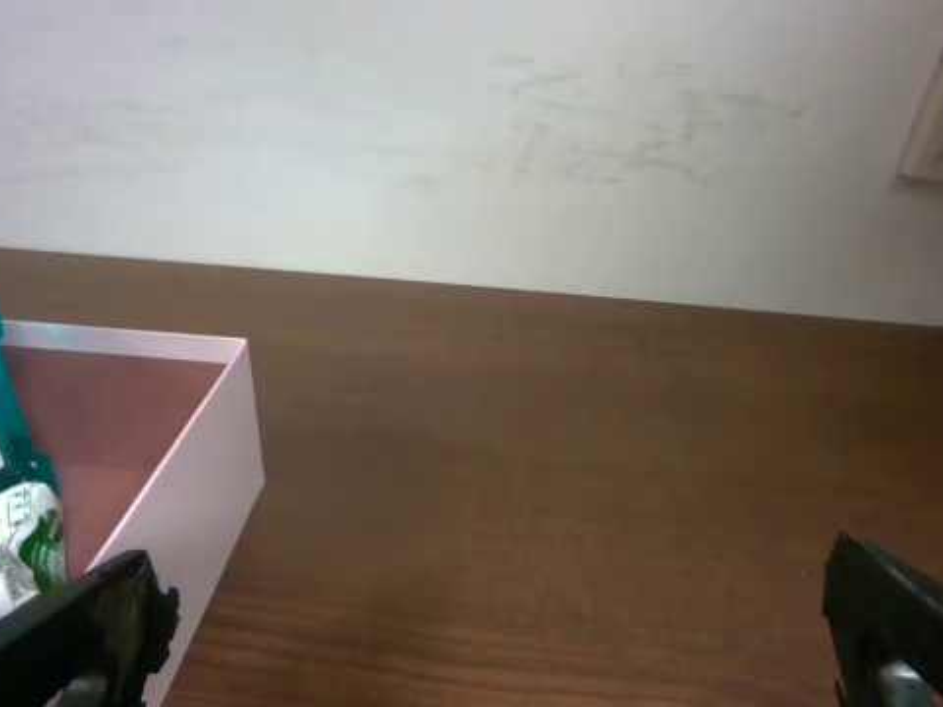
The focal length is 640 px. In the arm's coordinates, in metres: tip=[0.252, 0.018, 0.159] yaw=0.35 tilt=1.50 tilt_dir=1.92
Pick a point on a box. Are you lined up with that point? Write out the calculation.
Box: at (138, 395)
Going straight down, the gripper lands: below the picture
Offset right in the picture ≈ -0.166 m
Offset up in the picture ≈ 0.213 m
Picture right, in the arm's axes = (cos(yaw), sin(yaw)) = (cos(0.35), sin(0.35)) = (0.939, 0.343)
Picture up, in the arm's axes = (-sin(yaw), cos(yaw)) = (-0.343, 0.939)
Move = offset right × picture right + offset up × picture up = -0.166 × (0.939, 0.343) + 0.213 × (-0.343, 0.939) = (-0.229, 0.143) m
Target = tip + move = (0.252, 0.018) + (-0.229, 0.143) = (0.023, 0.161) m
Length of the move = √((-0.229)² + 0.143²) = 0.270 m
Lined up (within 0.02 m)? 0.270 ≥ 0.02, so no
